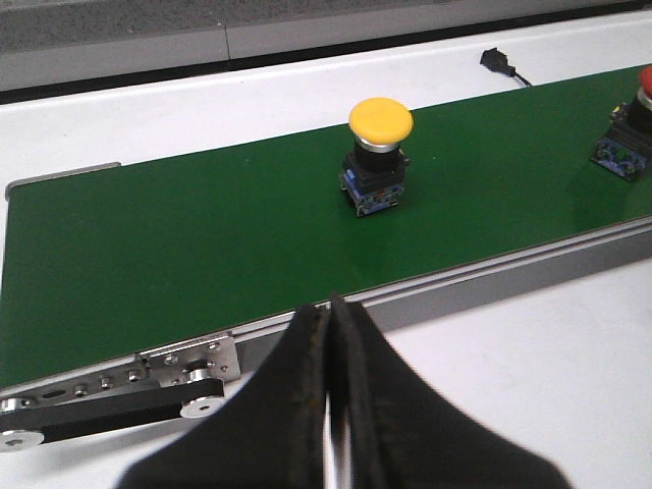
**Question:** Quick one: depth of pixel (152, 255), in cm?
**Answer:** It's 32.2 cm away.

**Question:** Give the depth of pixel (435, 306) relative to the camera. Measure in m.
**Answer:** Maybe 0.355 m.

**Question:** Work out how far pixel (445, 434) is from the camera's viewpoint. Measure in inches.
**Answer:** The camera is 2.6 in from pixel (445, 434).

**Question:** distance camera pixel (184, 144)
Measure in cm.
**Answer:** Looks like 47.9 cm.

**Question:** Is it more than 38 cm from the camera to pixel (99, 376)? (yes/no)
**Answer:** No

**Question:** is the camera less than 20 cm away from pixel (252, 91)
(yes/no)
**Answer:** No

